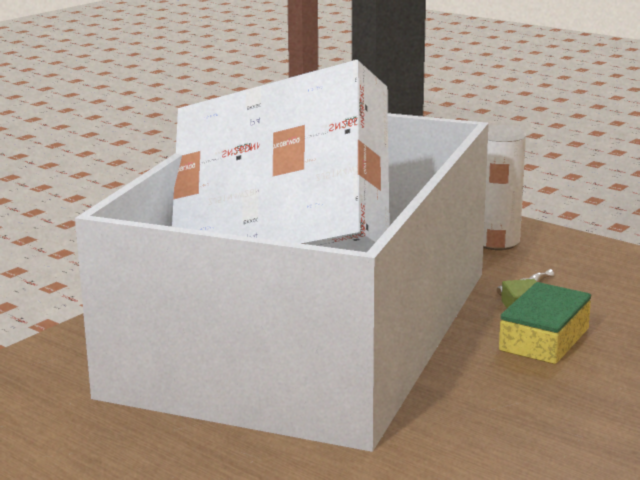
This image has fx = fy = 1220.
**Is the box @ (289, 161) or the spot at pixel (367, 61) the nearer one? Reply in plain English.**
Between the box @ (289, 161) and the spot at pixel (367, 61), the one more in the foreground is the box @ (289, 161).

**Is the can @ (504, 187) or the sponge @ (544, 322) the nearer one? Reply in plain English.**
Between the can @ (504, 187) and the sponge @ (544, 322), the one more in the foreground is the sponge.

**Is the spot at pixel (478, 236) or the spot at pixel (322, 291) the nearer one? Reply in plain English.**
Between the spot at pixel (478, 236) and the spot at pixel (322, 291), the one more in the foreground is the spot at pixel (322, 291).

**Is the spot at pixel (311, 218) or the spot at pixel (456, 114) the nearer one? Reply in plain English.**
Between the spot at pixel (311, 218) and the spot at pixel (456, 114), the one more in the foreground is the spot at pixel (311, 218).

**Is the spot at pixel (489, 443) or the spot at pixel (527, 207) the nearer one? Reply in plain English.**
Between the spot at pixel (489, 443) and the spot at pixel (527, 207), the one more in the foreground is the spot at pixel (489, 443).

